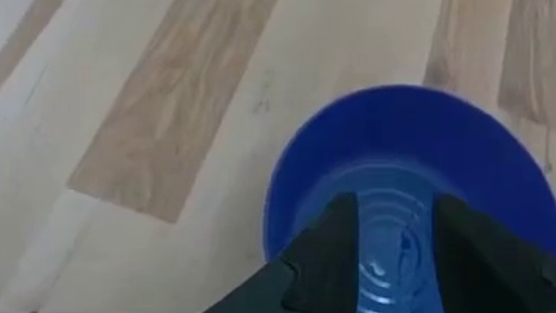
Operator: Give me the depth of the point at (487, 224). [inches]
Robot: 3in.
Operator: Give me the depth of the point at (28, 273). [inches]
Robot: 8in.
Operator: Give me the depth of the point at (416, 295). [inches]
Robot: 8in.
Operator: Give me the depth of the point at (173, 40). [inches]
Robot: 10in.
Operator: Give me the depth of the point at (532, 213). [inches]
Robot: 8in.
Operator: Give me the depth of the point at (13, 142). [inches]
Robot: 9in.
